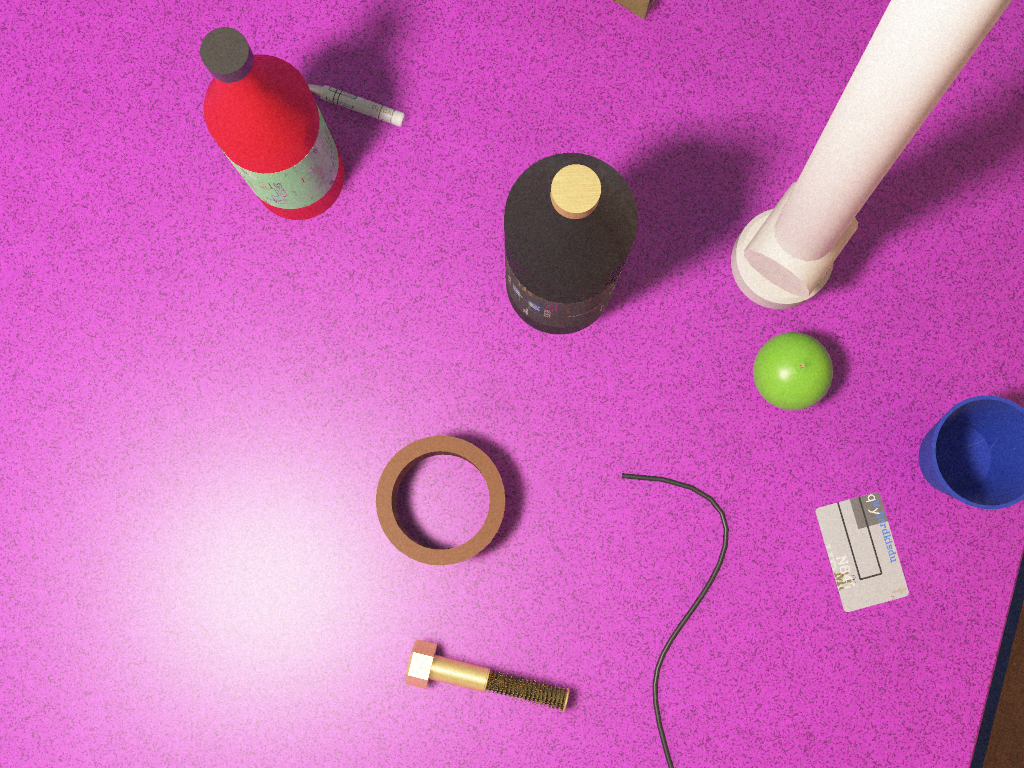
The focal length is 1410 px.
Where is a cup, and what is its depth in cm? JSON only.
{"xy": [977, 453], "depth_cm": 113.6}
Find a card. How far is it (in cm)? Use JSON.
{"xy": [862, 552], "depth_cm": 113.1}
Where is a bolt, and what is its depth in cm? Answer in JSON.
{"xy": [477, 678], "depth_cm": 109.6}
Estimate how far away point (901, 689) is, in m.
1.120
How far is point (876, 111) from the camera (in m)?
0.725
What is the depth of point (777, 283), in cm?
108.4
